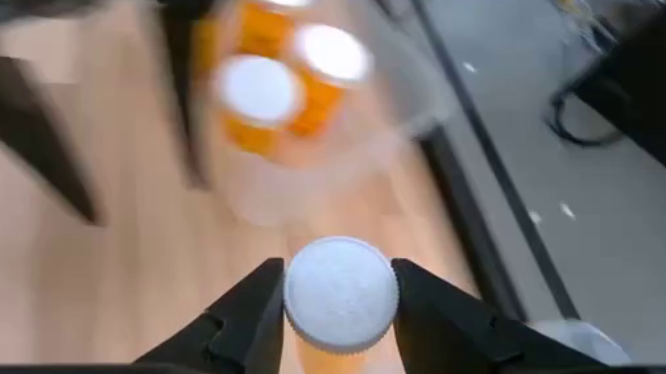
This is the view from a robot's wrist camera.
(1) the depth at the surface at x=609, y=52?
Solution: 177.4 centimetres
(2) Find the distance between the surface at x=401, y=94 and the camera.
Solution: 37.3 centimetres
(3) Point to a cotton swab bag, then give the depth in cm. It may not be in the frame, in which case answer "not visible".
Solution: not visible
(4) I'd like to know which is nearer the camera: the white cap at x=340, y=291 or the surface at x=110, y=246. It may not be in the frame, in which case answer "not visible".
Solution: the white cap at x=340, y=291
